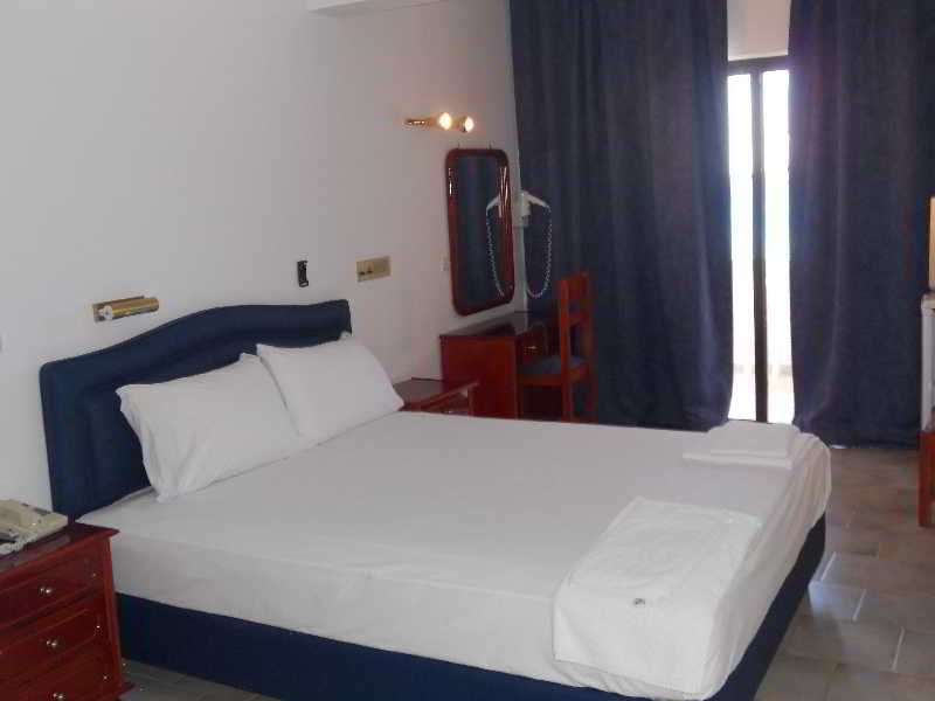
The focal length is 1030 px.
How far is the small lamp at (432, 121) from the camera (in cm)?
524.7
